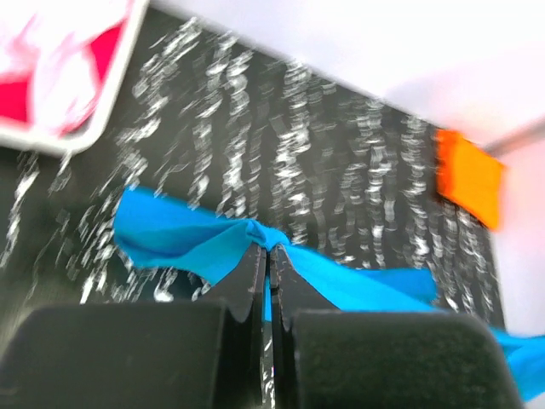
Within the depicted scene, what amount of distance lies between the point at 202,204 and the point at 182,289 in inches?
5.34

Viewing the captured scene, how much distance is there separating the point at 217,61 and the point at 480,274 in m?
0.76

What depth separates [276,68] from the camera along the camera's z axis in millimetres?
696

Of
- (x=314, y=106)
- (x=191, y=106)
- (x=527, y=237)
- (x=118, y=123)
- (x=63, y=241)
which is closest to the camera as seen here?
(x=63, y=241)

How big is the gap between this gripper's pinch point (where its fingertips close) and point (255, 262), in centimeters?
3.6

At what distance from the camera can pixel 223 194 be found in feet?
1.84

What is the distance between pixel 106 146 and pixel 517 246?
954 mm

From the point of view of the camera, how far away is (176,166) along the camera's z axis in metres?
0.54

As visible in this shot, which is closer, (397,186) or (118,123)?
(118,123)

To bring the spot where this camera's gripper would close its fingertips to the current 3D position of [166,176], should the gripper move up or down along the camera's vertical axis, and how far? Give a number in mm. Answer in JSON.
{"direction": "up", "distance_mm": 68}

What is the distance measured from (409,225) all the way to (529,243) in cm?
34.7

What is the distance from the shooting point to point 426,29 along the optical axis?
2.032ft

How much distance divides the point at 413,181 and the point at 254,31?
0.48m

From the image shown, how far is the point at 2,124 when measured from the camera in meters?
0.36

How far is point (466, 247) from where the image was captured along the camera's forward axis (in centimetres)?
79.5

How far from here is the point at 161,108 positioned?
0.56m

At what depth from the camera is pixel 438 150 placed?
86.1 cm

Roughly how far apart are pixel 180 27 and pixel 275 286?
0.66 meters

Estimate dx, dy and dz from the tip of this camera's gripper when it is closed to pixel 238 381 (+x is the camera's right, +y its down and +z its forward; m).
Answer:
(-0.004, 0.010, -0.094)

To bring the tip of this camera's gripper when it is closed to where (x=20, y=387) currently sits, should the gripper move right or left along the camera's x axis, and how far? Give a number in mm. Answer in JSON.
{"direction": "left", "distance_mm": 20}

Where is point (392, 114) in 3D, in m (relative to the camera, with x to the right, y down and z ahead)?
(0.293, -0.231, 0.820)

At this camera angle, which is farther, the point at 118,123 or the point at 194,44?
the point at 194,44

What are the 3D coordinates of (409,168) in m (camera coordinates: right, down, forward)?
(0.323, -0.094, 0.789)

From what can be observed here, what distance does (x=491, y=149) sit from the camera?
954 millimetres

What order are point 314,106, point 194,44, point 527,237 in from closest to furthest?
point 194,44
point 314,106
point 527,237

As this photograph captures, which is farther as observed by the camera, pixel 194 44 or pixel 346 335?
pixel 194 44

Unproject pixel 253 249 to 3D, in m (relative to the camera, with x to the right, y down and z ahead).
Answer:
(-0.008, 0.016, 0.131)
